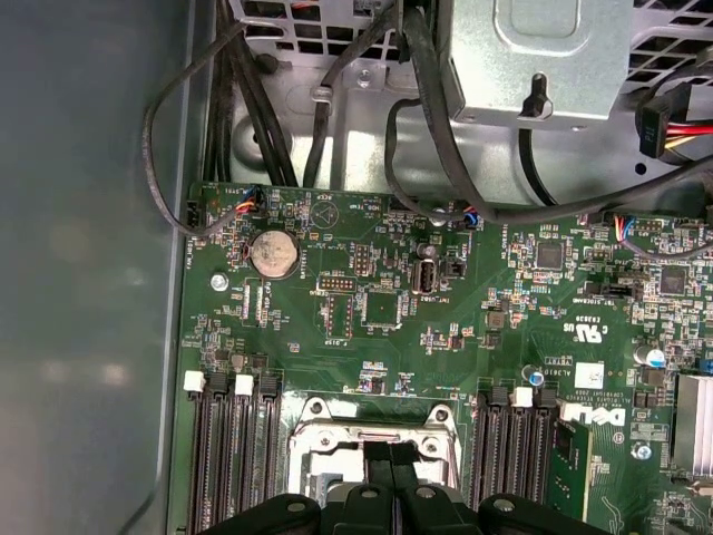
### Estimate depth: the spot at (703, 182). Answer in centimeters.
It's roughly 20.0 cm from the lens.

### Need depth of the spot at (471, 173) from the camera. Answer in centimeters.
Close to 21.2 cm.

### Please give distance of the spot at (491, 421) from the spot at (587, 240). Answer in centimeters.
Close to 9.2 cm.

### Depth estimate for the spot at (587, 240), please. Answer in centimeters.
Somewhere near 19.9 cm.

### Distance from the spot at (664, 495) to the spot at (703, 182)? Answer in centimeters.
14.5 cm

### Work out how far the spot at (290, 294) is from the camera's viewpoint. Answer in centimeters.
That's 19.5 cm.

